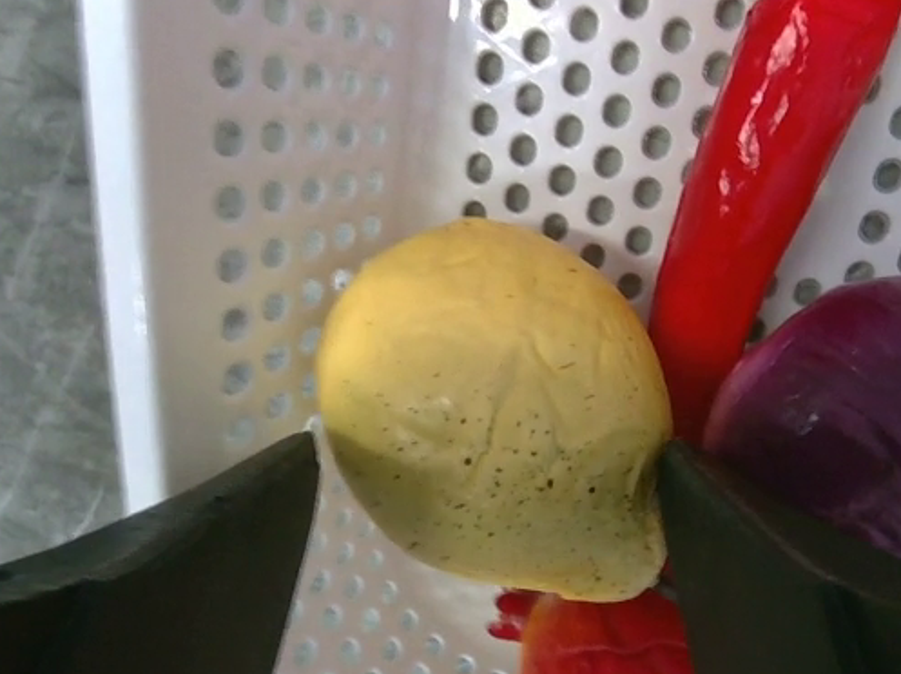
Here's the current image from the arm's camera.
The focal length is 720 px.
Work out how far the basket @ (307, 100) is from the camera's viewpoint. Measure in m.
0.143 m or so.

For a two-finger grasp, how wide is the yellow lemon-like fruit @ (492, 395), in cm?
About 6.8 cm, judging by the image.

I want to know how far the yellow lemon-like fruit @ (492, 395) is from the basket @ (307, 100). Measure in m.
I get 0.072 m.

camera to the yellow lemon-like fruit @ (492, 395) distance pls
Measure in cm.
Approximately 12.6 cm.

